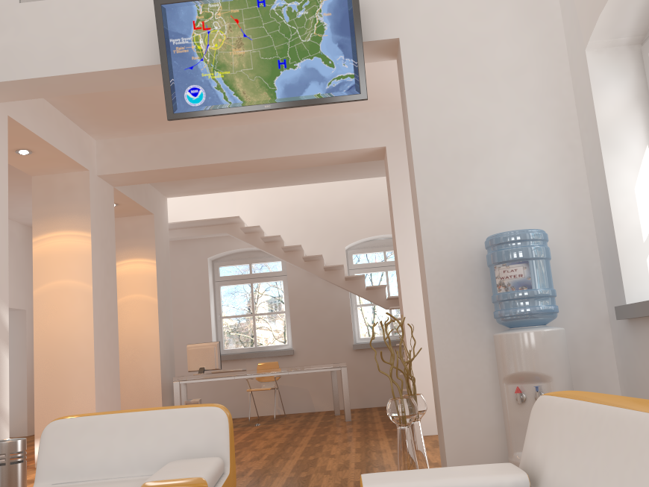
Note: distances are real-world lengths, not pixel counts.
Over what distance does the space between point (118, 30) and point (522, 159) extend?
118 inches

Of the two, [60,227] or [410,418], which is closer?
[410,418]

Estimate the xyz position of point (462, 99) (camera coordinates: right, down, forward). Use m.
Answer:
(0.94, -0.98, 4.53)

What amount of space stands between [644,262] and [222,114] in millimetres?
2854

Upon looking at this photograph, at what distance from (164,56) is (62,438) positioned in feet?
8.57

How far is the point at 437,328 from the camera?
4.29 m

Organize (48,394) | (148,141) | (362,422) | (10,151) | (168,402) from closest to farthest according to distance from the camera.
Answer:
(10,151)
(48,394)
(148,141)
(362,422)
(168,402)

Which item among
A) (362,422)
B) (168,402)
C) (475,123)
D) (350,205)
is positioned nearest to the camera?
(475,123)

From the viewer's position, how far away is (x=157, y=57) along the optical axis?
471 cm

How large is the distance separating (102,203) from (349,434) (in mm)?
3694

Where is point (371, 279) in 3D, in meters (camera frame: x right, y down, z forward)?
(0.91, 0.70, 12.89)

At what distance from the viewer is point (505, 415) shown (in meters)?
3.91

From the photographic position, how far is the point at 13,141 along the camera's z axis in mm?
5930

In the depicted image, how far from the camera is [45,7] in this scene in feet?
15.8

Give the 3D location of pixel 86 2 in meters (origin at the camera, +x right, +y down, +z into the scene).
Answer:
(-1.74, -1.76, 4.81)

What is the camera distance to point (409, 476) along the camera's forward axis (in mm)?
2204

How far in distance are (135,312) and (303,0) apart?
5.72m

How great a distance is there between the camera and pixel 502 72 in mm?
4550

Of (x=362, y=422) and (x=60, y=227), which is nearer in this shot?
(x=60, y=227)

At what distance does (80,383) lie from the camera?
6602mm

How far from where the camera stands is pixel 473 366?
424 cm

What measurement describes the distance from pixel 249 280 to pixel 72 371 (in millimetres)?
4806

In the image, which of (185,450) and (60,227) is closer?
(185,450)
